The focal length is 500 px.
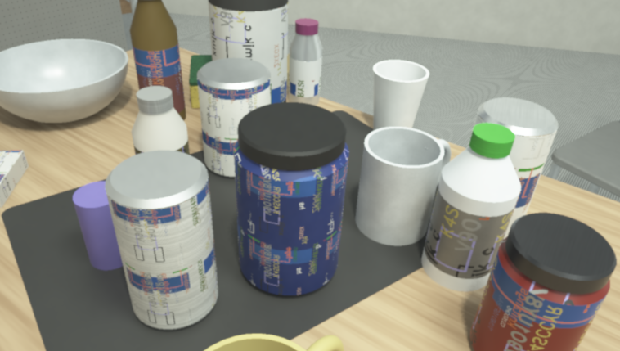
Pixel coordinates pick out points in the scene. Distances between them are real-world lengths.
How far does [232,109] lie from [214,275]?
179 mm

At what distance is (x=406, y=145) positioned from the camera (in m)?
0.481

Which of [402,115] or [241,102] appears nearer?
[241,102]

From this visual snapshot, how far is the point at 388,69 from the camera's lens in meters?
0.623

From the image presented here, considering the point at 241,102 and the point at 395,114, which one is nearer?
the point at 241,102

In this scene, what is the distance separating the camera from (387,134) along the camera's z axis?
1.556 feet

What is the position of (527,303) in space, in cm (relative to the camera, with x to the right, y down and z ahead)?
(13.4, 7.9, 31.0)

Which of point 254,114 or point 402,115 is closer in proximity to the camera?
point 254,114

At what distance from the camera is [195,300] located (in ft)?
1.205

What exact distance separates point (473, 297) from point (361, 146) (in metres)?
0.247

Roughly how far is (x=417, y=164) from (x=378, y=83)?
0.469 feet

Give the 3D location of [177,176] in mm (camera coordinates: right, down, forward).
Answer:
(-87, 0, 331)

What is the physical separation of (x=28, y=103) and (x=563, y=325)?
560 mm

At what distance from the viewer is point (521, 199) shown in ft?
1.458

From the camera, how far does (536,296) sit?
0.303m

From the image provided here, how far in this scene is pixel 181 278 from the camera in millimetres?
348

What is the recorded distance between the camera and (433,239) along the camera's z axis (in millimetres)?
418
